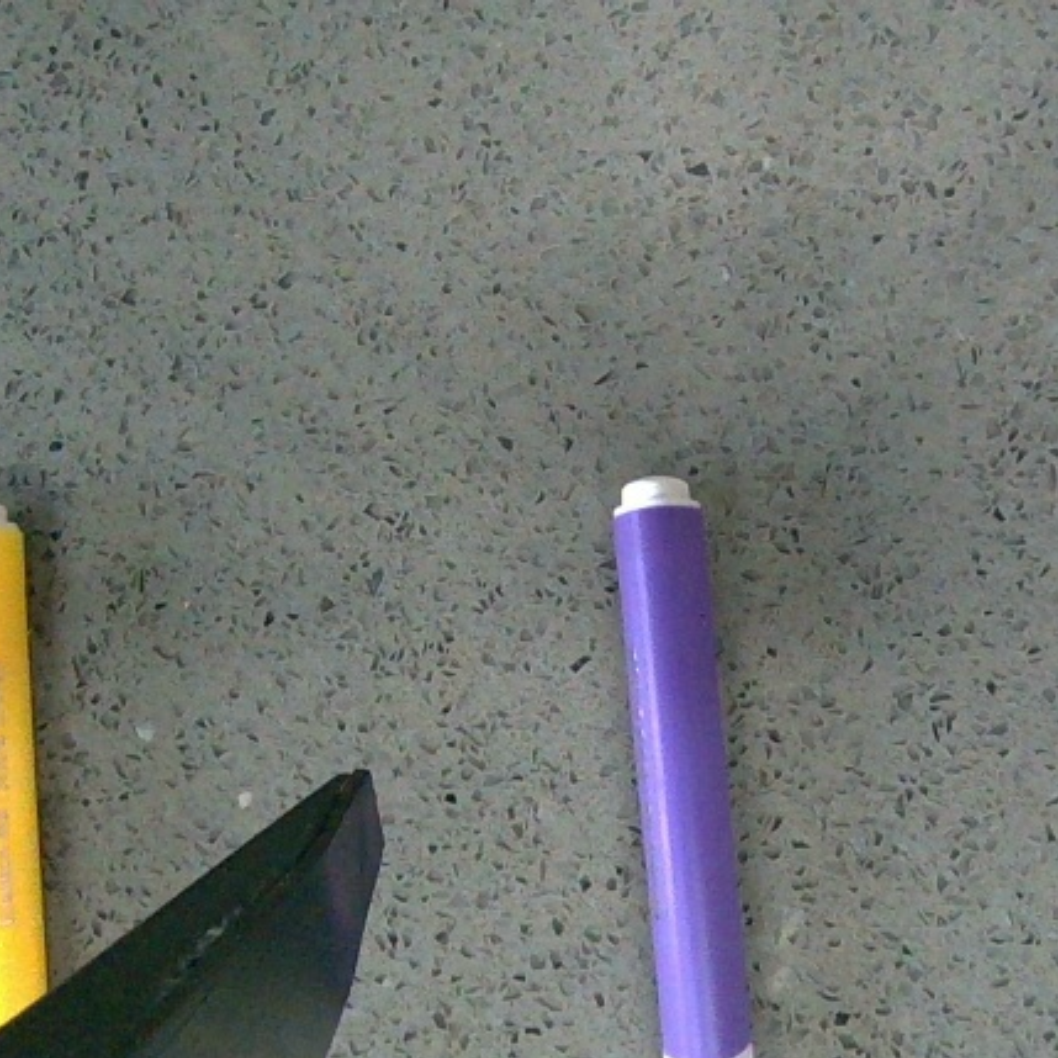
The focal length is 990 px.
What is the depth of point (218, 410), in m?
0.18
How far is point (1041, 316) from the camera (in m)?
0.17
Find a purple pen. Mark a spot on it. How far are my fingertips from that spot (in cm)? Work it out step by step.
Where the fingertips would meet: pixel (764, 813), depth ≈ 10.2 cm
Purple pen: pixel (684, 800), depth ≈ 16.1 cm
Ahead = object depth − fingertip depth = 16.1 − 10.2 = 5.9 cm
Right of the fingertips ≈ -0.8 cm
Down from the fingertips ≈ 1.0 cm
Total distance = √(ahead² + right² + down²) = √(5.9² + (-0.8)² + 1.0²) = 6.0 cm
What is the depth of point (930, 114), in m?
0.18
